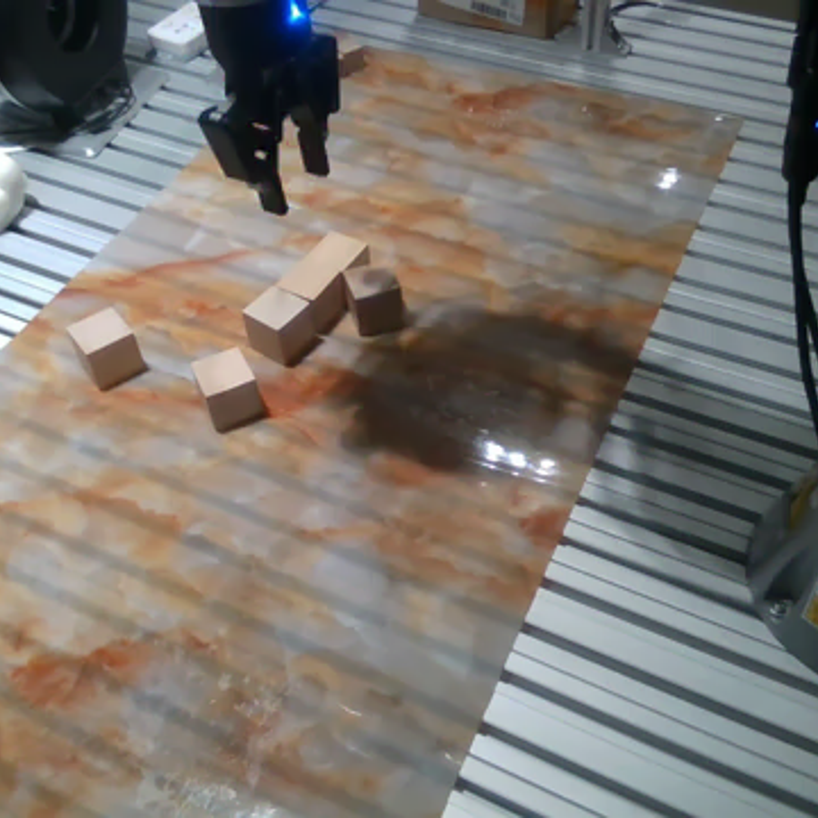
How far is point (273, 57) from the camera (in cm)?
72.2
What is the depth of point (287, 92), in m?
0.774
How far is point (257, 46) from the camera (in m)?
0.714
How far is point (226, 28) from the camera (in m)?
0.709
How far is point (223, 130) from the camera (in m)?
0.732
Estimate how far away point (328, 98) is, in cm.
82.1
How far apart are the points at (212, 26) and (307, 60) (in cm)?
8.9
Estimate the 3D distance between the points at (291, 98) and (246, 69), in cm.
6.0
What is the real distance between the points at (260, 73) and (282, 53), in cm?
2.8
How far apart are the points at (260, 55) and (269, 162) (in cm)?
8.5
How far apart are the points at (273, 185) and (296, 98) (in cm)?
6.6
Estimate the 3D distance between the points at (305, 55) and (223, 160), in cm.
10.1
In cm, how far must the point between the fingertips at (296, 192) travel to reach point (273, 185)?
4.3
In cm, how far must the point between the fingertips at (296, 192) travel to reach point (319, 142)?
4.4
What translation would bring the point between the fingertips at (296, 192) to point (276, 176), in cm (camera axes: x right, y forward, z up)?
-0.9, -4.6, 0.3
